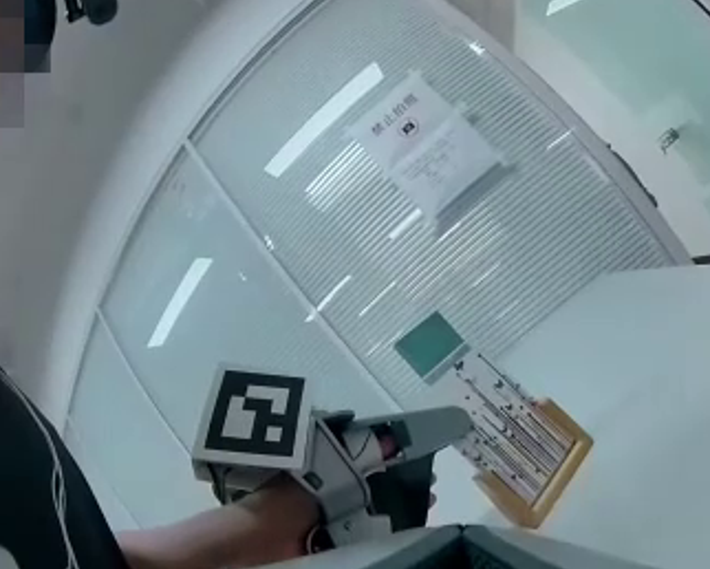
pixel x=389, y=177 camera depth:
1.20 meters
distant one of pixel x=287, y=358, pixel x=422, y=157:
pixel x=287, y=358
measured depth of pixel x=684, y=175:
1.36 meters
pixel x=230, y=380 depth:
0.21 meters
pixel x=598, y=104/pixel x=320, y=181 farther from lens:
pixel x=598, y=104
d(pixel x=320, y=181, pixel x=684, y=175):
2.00 meters
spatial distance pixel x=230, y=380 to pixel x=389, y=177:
1.10 meters
